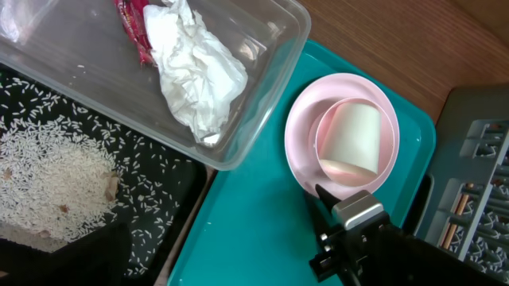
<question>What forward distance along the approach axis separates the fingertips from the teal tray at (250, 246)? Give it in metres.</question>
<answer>0.191 metres</answer>
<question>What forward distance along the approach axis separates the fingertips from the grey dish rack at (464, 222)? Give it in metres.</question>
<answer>0.194 metres</answer>
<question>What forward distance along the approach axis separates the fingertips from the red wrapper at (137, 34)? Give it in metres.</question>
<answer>0.230 metres</answer>
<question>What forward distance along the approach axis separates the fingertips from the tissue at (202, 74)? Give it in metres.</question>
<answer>0.234 metres</answer>
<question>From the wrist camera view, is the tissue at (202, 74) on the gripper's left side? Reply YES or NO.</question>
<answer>YES</answer>
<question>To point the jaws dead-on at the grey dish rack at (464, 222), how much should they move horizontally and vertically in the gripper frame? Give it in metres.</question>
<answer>0.283 metres to the right, then 0.177 metres down</answer>
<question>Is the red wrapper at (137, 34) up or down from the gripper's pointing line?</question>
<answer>up</answer>
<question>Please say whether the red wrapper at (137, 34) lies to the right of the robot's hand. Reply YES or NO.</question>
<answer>NO</answer>
